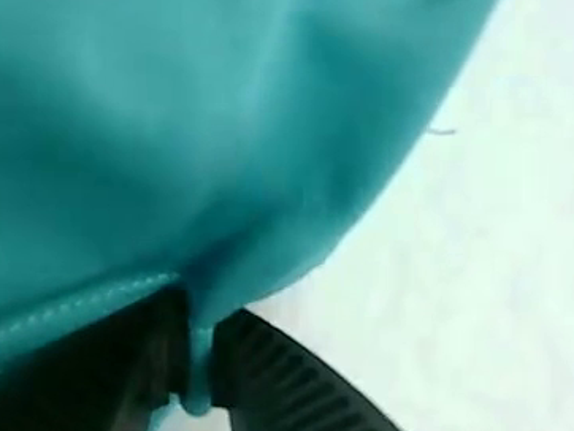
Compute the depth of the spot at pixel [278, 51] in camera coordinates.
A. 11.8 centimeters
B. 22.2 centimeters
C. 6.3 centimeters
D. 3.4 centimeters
A
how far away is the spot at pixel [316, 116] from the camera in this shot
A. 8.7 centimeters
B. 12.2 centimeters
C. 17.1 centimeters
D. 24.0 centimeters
B
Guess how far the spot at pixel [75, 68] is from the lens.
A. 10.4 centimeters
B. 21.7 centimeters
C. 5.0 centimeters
A
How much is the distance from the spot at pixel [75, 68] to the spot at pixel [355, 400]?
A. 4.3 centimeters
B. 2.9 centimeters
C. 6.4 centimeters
C
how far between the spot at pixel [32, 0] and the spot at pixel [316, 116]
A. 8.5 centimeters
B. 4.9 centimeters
B
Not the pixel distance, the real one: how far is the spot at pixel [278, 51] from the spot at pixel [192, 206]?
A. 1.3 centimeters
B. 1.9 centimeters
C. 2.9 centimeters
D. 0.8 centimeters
C
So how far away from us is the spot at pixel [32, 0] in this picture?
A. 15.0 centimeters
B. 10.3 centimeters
B
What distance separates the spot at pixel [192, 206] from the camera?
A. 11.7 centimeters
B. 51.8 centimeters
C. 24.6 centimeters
A
